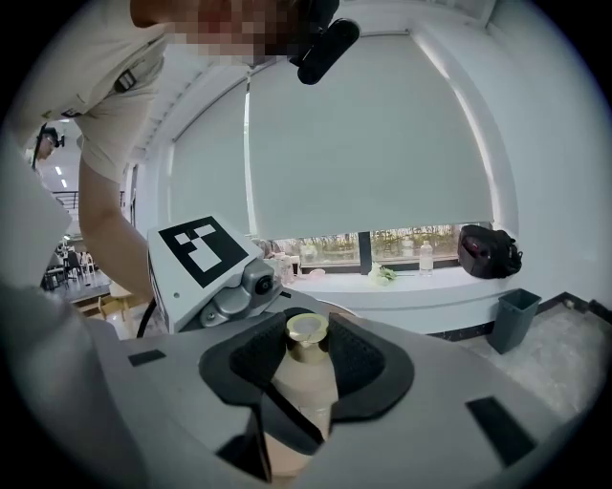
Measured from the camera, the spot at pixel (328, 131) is 0.86 m away.
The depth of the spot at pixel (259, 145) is 1.08 m.
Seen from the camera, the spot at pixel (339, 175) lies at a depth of 0.89 m.
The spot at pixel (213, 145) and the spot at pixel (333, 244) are 1.72 m apart.
